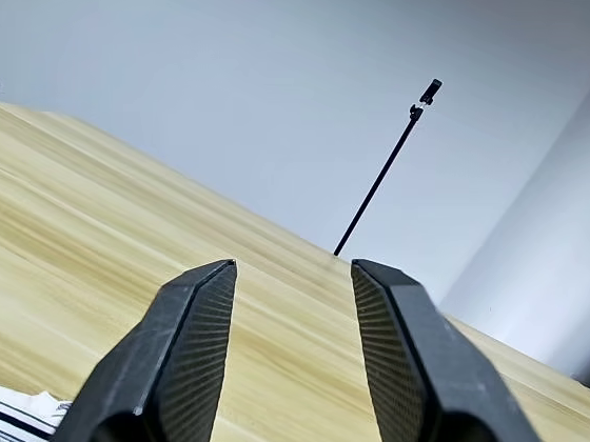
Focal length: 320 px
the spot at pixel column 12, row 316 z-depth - 9.7 inches
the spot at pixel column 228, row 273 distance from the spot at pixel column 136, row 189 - 24.9 inches
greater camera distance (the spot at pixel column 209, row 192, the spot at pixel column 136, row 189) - the spot at pixel column 209, row 192
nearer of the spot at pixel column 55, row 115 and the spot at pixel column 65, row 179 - the spot at pixel column 65, row 179
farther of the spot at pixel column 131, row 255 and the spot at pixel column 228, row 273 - the spot at pixel column 131, row 255
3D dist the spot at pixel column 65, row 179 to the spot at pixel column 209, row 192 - 15.4 inches
